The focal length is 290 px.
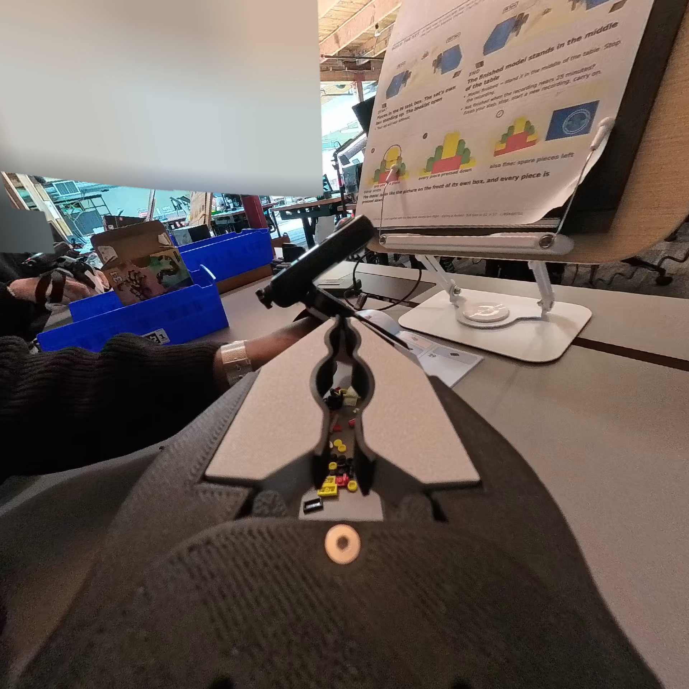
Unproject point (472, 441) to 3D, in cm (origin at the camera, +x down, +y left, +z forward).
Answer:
(2.4, -3.2, 7.3)

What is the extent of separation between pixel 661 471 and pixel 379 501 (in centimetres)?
20.2

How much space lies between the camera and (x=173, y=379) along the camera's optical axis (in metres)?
0.285

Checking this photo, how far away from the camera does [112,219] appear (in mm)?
2331

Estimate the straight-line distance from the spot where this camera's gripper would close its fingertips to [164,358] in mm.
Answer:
225

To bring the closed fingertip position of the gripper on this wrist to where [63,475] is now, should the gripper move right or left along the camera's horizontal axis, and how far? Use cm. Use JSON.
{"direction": "left", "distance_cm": 31.1}

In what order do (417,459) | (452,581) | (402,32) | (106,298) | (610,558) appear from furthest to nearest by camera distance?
(106,298) > (402,32) > (610,558) > (417,459) > (452,581)

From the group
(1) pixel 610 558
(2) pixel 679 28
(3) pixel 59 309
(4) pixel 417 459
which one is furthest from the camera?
(3) pixel 59 309

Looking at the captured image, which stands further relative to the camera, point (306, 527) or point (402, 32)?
point (402, 32)

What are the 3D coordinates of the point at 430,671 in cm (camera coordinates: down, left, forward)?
(4.3, -1.1, 3.8)

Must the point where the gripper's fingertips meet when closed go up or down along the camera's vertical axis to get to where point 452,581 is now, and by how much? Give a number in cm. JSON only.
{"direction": "down", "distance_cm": 5.2}

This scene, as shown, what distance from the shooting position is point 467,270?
2541mm

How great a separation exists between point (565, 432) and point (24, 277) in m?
1.276

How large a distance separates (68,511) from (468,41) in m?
0.623

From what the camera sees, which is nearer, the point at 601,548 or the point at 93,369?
the point at 601,548

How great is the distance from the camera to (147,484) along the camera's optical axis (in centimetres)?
6.2

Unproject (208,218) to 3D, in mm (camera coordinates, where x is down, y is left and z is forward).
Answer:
(-489, 528, 1124)

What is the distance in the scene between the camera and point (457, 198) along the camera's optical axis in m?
0.316

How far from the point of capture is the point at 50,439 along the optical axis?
0.809 ft

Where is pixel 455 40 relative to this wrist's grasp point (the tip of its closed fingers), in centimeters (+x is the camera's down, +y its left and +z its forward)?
(-32.1, -12.2, 16.6)

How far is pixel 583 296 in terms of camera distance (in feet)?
1.425

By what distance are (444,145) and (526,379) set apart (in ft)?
0.902

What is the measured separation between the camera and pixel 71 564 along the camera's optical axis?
23.1cm

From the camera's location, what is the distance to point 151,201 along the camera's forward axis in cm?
209.0

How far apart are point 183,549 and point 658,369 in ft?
1.366

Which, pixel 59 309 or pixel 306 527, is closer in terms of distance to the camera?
pixel 306 527

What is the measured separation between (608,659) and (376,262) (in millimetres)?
2917
